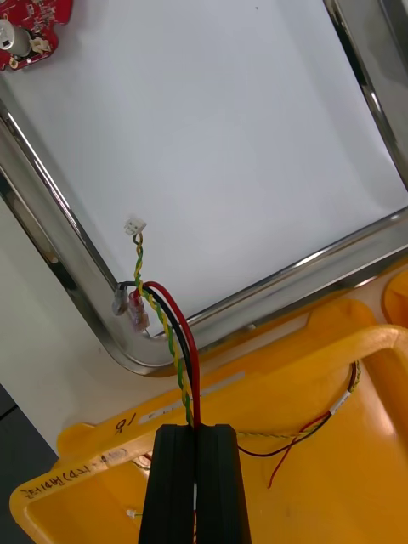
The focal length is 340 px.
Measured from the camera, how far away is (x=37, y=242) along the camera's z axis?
22.4cm

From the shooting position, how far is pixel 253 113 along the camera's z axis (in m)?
0.220

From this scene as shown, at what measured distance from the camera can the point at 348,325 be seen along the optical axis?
21.6 cm

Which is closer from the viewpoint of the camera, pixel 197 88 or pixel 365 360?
pixel 197 88

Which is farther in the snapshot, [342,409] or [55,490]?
[342,409]

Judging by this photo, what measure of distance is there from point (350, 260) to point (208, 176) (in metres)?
0.111

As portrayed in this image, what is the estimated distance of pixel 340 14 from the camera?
0.653 feet

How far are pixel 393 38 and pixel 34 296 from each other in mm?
295

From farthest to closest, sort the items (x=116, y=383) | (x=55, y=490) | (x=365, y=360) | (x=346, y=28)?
1. (x=116, y=383)
2. (x=365, y=360)
3. (x=55, y=490)
4. (x=346, y=28)

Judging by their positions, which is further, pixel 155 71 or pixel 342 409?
pixel 342 409

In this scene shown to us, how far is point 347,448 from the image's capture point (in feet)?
0.934

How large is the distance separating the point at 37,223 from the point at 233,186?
13.3 cm

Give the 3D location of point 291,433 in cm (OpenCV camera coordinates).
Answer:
(8.1, 13.9, 28.5)

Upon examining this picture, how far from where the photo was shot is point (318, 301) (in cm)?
22.3

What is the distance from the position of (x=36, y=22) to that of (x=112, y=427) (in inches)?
11.44

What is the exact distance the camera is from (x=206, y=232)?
0.797 ft

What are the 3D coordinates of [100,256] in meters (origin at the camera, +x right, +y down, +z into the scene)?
(-0.073, -0.012, 0.255)

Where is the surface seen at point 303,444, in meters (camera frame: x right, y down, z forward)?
(0.092, 0.149, 0.287)

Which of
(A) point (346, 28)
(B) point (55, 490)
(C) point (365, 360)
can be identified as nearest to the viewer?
(A) point (346, 28)

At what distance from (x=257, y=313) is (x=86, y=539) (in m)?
0.242

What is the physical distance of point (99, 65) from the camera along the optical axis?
0.219 meters

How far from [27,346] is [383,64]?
1.072ft

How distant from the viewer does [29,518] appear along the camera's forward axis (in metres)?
0.245
